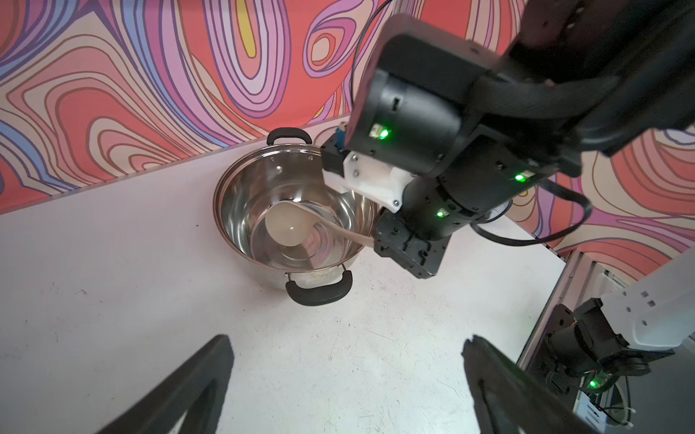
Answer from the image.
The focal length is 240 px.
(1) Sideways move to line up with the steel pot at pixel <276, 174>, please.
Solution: 140 mm left
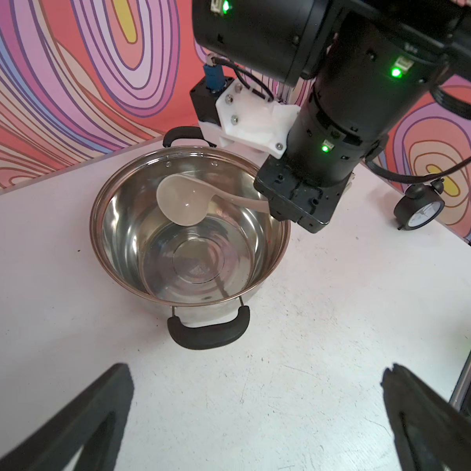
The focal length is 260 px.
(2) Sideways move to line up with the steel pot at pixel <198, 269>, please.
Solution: 100 mm left
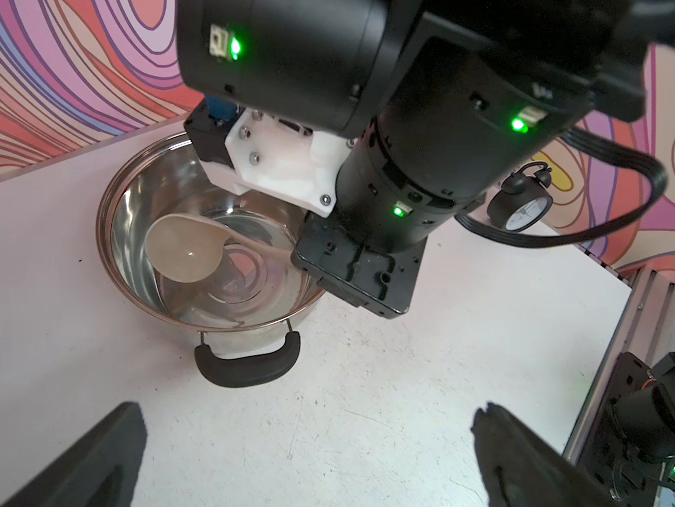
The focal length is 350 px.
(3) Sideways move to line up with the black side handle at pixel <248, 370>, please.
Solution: 48 mm left
